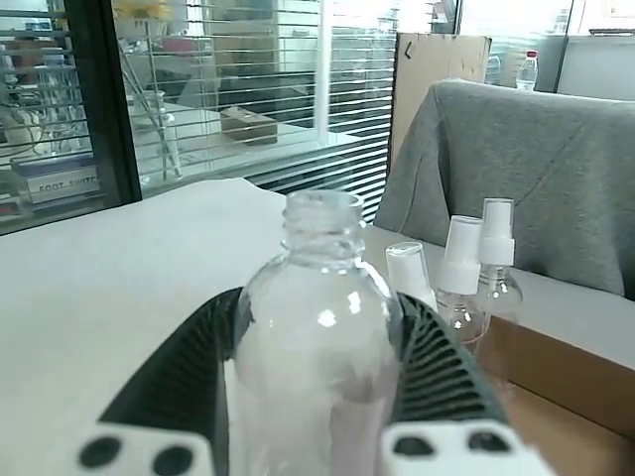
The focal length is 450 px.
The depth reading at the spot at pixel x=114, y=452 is 7.5cm.
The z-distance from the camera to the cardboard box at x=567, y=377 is 32.6cm.
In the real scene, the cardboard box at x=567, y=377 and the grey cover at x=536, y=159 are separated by 24.0cm, point to point.
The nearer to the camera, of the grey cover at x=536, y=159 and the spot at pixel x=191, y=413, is the spot at pixel x=191, y=413.
